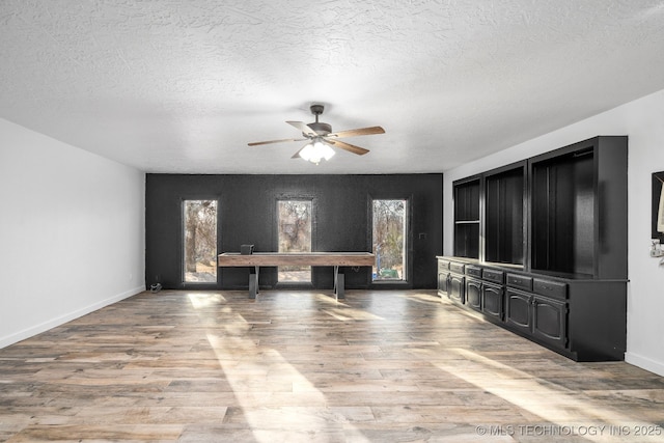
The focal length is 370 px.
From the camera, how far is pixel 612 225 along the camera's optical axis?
3414 millimetres

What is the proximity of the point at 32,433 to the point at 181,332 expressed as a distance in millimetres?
2184

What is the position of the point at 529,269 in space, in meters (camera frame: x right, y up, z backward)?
(2.26, -0.55, -4.26)

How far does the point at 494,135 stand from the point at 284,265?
12.8ft

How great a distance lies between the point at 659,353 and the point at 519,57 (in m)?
2.75

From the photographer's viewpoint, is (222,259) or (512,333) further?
(222,259)

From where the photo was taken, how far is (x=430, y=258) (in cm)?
760

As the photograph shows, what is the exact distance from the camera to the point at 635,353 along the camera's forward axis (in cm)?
335

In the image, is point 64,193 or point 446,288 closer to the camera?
point 64,193

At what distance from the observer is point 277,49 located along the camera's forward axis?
89.4 inches

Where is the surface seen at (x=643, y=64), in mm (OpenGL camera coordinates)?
(2132, 1071, -2547)

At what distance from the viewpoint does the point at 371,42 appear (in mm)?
2182

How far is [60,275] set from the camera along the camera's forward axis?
15.8 ft

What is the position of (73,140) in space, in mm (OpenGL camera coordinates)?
(-3260, 1019, -4691)

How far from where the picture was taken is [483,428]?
230 cm

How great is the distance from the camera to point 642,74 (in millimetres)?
2709

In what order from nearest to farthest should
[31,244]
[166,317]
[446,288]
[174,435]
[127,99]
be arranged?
1. [174,435]
2. [127,99]
3. [31,244]
4. [166,317]
5. [446,288]

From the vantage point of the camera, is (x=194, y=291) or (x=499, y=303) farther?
(x=194, y=291)

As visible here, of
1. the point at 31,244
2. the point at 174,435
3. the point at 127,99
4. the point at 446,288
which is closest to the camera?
the point at 174,435

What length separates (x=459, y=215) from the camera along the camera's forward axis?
22.3 ft

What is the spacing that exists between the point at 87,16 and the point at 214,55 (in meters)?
0.67

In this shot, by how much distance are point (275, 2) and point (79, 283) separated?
5.11 metres

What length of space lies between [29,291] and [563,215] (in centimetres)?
625
